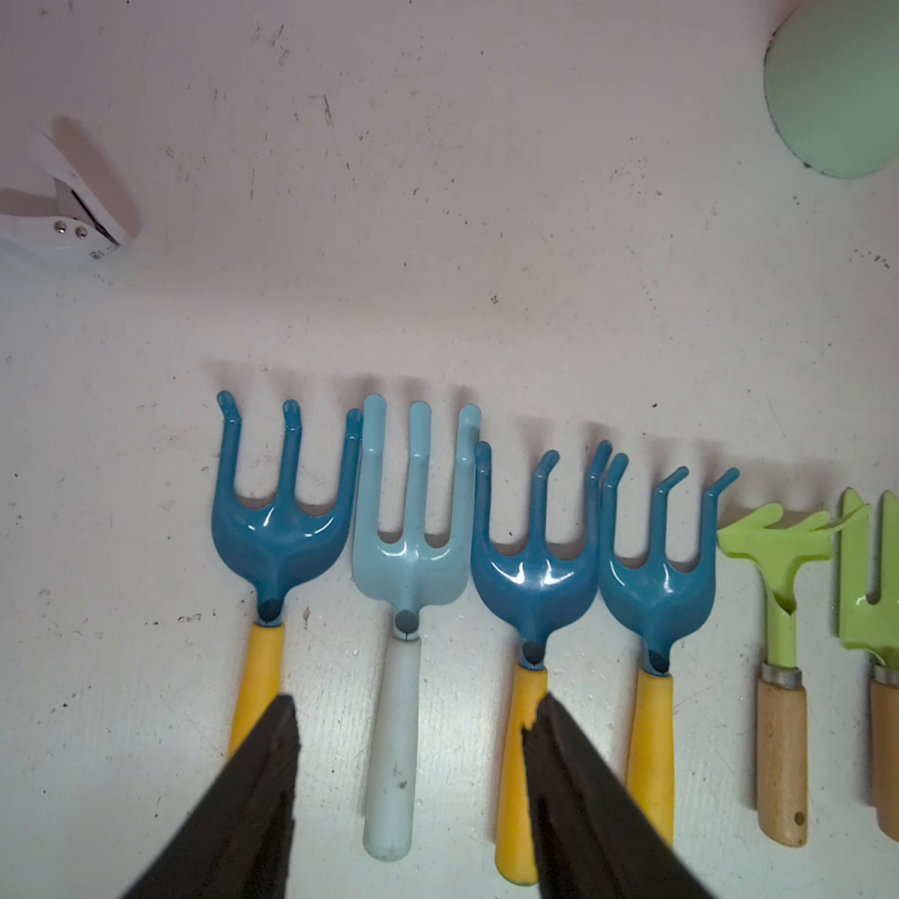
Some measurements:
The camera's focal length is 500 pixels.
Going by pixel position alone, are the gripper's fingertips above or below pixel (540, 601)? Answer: below
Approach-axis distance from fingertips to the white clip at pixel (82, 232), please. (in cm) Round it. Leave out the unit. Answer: 20
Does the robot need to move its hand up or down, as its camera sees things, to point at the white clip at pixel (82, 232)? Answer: up
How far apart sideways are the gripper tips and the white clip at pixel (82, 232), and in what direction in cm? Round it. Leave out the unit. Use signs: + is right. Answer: -16
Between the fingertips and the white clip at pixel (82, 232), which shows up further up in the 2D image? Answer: the white clip at pixel (82, 232)
